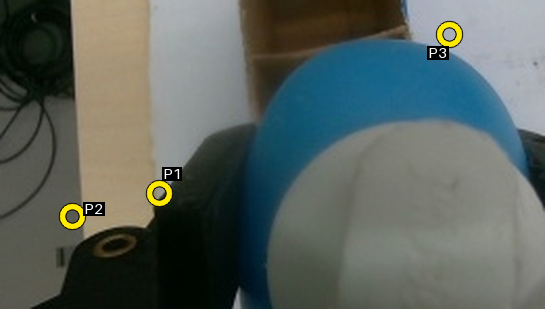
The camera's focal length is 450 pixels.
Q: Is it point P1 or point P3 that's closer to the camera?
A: point P3
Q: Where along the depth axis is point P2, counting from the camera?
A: ~1.196 m
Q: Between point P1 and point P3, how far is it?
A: ~0.322 m
